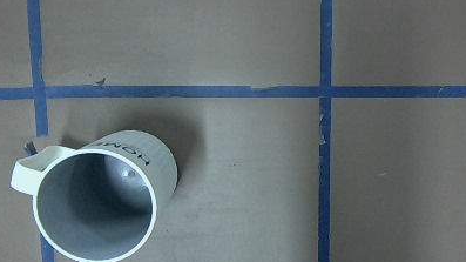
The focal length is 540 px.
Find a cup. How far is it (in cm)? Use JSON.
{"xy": [99, 194], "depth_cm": 46.5}
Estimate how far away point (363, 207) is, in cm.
48.4
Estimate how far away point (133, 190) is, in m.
0.470
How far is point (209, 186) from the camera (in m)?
0.474
